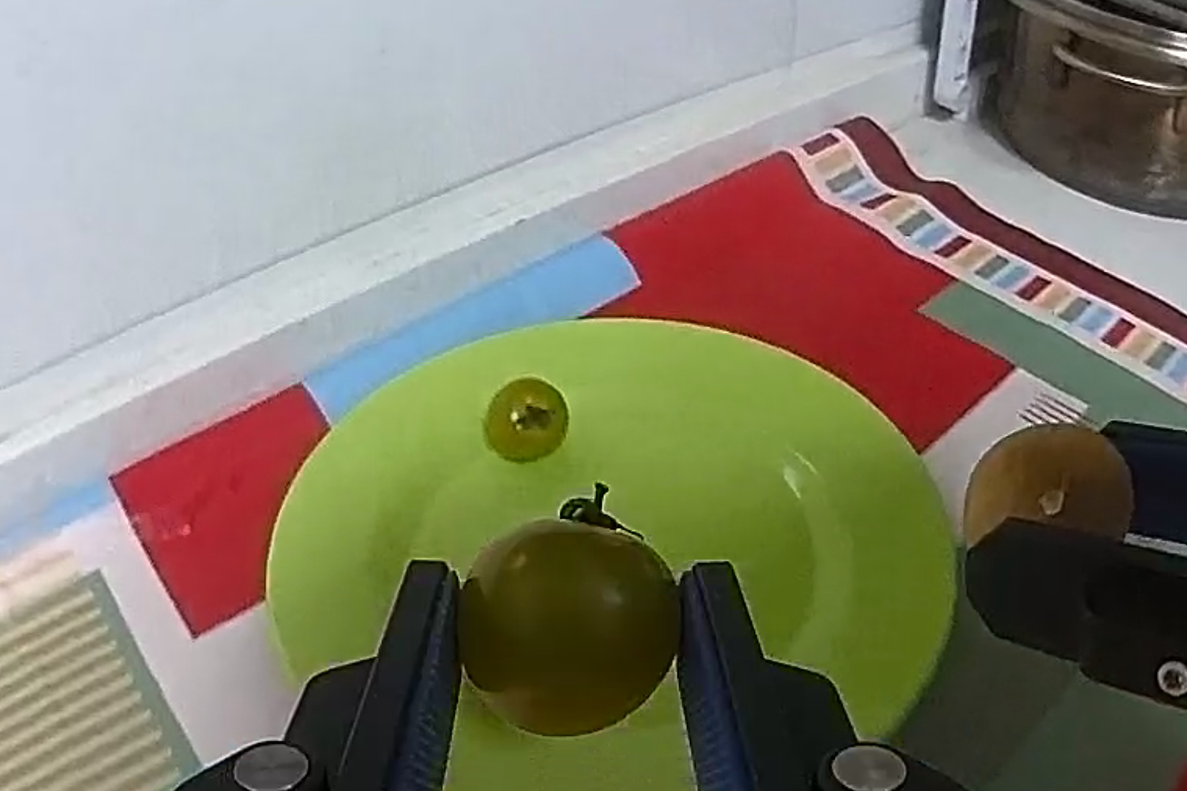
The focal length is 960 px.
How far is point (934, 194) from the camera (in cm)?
49.9
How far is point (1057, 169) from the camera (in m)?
0.518
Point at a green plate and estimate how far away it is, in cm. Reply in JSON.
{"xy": [798, 535], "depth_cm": 31.3}
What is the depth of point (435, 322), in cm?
40.0
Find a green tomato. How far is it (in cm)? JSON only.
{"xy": [570, 627], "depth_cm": 11.0}
